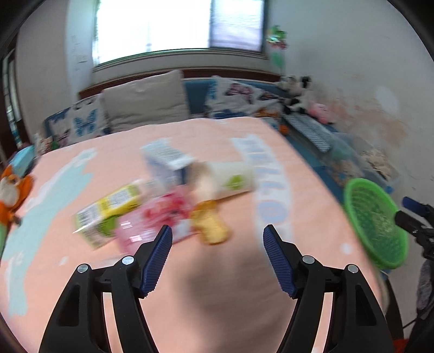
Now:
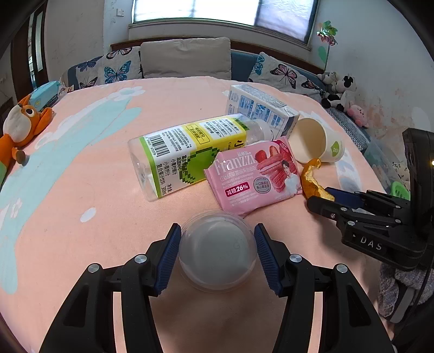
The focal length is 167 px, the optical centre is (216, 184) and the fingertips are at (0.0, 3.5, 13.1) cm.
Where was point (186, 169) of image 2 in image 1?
[104, 230]
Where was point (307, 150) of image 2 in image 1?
[209, 189]
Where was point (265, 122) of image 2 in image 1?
[165, 176]
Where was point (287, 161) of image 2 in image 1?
[177, 210]
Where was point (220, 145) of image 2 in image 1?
[120, 211]
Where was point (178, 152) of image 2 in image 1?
[93, 222]
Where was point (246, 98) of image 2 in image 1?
[150, 158]
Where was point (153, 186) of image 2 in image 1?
[89, 242]
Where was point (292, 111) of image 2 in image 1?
[185, 160]
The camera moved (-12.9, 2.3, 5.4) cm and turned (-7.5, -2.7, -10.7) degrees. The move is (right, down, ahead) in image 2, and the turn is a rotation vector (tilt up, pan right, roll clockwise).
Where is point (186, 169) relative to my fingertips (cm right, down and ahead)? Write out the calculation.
In image 1: (104, 230)
Lens distortion: too large to triangulate
Estimated depth ≈ 14.9 cm
Right of the camera = (x − centre x) × depth ÷ focal length = (186 − 216) × 14.9 ÷ 167 = -2.7 cm
Down from the camera = (y − centre y) × depth ÷ focal length = (169 − 184) × 14.9 ÷ 167 = -1.3 cm
Offset = (right, down, depth) − fingertips = (-2.7, -1.3, 14.9) − (0.0, 3.5, 13.1) = (-2.7, -4.8, 1.8) cm
Between the fingers? no
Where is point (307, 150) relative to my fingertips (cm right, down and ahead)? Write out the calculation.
In image 1: (209, 189)
Lens distortion: too large to triangulate
Estimated depth ≈ 23.8 cm
Right of the camera ≈ 14.8 cm
Down from the camera ≈ -5.5 cm
Offset = (right, down, depth) − fingertips = (14.8, -5.5, 23.8) − (0.0, 3.5, 13.1) = (14.8, -9.0, 10.7) cm
Between the fingers? no
